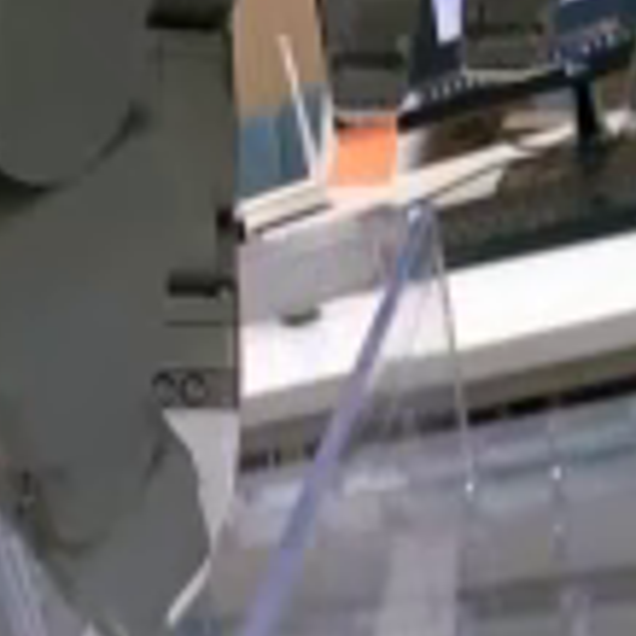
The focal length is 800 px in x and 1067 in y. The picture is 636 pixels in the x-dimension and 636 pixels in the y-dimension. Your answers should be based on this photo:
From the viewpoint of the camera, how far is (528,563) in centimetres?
19.1

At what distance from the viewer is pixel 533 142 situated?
3.410 feet

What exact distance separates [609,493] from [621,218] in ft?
1.569

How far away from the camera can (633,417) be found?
229 millimetres

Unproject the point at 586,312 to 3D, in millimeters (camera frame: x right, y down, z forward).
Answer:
(173, -3, 514)

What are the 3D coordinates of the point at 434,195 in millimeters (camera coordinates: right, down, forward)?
(144, -114, 995)

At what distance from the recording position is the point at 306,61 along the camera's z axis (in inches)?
103.94

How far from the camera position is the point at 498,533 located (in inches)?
8.00

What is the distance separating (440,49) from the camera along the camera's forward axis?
0.878 metres

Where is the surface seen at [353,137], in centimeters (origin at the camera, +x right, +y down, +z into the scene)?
(4.0, -15.4, 91.3)

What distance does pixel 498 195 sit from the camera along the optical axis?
0.808 metres

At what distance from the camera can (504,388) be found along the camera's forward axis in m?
0.527

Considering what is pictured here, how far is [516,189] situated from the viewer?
80.8 centimetres
